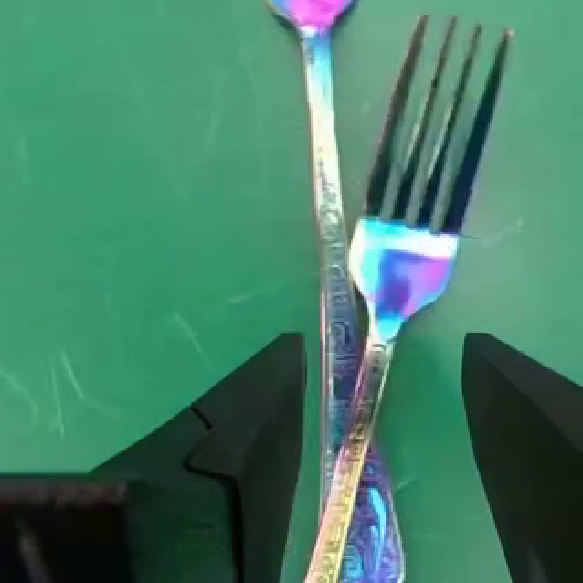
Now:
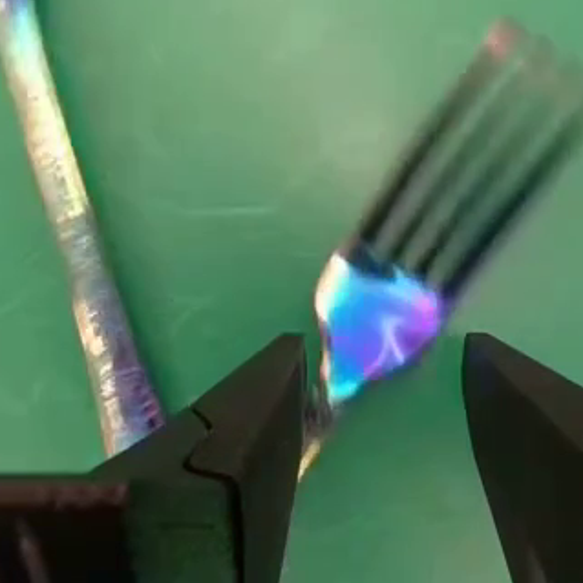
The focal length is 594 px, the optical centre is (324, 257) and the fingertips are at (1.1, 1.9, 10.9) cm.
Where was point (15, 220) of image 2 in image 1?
[287, 227]
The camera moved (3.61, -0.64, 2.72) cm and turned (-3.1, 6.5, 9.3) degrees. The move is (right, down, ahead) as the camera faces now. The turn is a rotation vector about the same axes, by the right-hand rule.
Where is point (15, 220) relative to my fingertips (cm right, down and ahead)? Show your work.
In image 1: (287, 227)
Lens distortion: small
Corrected for the turn = (287, 227) rotated by (3.1, -6.5, -9.3) degrees = (211, 206)
Shift in x = 211 - 15 = 196 px
Pixels from centre = 211 - 324 = -113 px
Depth = (focal length * move right - pixels from centre * move ahead) / shift = (594 * 3.61 - (-113) * 2.72) / 196 = (2144.34 - (-307.36)) / 196 = 2451.7 / 196 = 12.5 cm
Right of the camera = (x - centre x) * depth / focal length = (15 - 324) * 12.5 / 594 = -6.5 cm
Down from the camera = (y - centre y) * depth / focal length = (220 - 257) * 12.5 / 594 = -0.8 cm
Offset = (right, down, depth) - fingertips = (-6.5, -0.8, 12.5) - (1.1, 1.9, 10.9) = (-7.6, -2.7, 1.6) cm
Between the fingers? no
